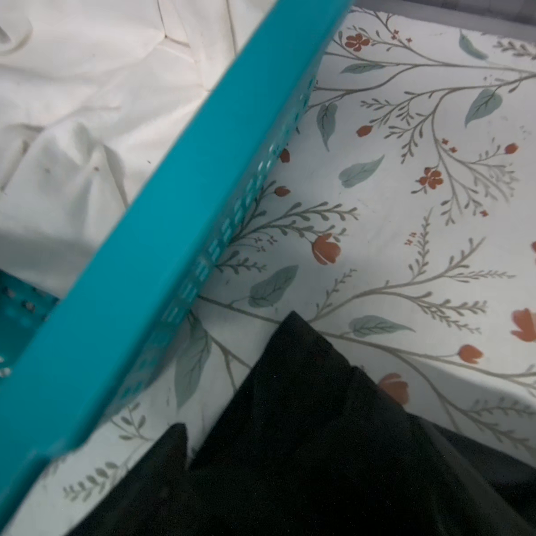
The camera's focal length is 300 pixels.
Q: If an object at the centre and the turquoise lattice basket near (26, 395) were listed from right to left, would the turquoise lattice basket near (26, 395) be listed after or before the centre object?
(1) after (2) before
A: (1) after
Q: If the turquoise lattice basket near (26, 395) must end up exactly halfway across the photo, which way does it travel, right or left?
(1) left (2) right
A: (2) right
